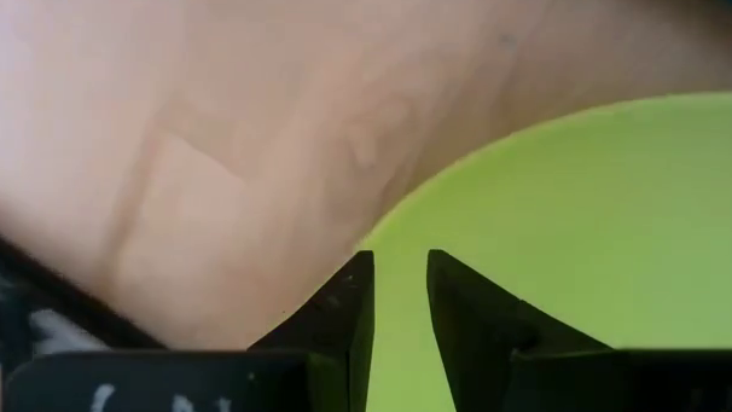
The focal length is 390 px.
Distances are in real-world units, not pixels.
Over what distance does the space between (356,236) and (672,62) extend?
0.407 ft

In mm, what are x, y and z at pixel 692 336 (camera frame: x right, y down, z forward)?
(124, 49, 146)

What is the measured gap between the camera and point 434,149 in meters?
0.148

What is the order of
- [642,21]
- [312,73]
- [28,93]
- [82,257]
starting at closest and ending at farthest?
[642,21], [312,73], [28,93], [82,257]

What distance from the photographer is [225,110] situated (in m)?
0.163

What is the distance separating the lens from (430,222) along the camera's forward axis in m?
0.155

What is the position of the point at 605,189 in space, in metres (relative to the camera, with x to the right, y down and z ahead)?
(0.085, -0.006, 0.137)

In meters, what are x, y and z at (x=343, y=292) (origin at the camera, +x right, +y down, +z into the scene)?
(-0.004, 0.017, 0.078)

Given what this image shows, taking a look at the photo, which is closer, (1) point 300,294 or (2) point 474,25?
(2) point 474,25

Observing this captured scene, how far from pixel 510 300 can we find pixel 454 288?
0.038 feet

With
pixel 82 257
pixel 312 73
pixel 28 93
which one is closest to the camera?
pixel 312 73

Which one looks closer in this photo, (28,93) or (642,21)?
(642,21)

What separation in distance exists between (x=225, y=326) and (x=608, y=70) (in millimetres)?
204

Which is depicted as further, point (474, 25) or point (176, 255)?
point (176, 255)

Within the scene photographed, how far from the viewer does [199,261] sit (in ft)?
0.638

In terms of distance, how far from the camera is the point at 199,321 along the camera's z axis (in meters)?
0.209

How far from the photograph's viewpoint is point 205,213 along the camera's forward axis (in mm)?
183

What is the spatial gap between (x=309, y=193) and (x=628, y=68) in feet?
0.401

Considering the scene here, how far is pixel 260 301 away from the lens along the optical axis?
0.636ft

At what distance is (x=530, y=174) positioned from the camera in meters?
0.142

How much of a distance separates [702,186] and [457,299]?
0.109 meters

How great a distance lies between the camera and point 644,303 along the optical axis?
0.146 metres

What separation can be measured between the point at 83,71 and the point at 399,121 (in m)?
0.143
